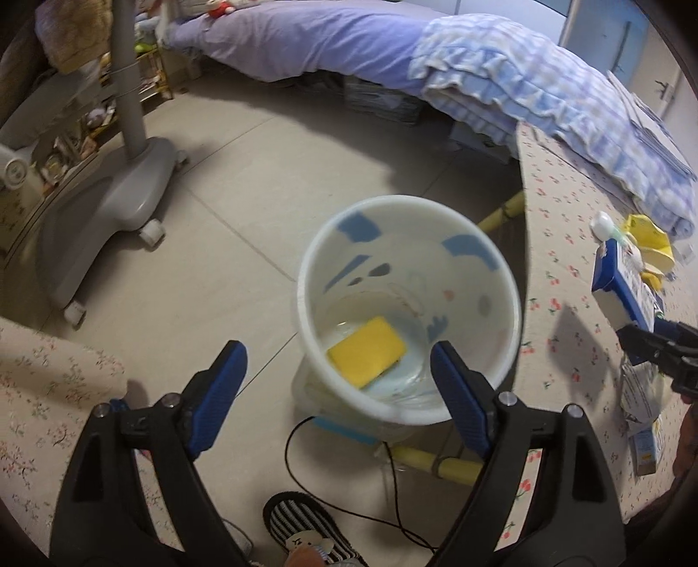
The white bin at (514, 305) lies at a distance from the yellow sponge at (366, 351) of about 0.180 metres.
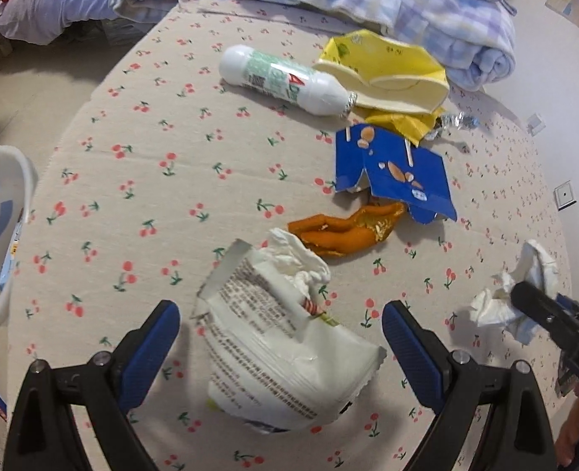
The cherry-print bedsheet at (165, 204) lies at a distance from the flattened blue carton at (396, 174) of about 0.160 metres.
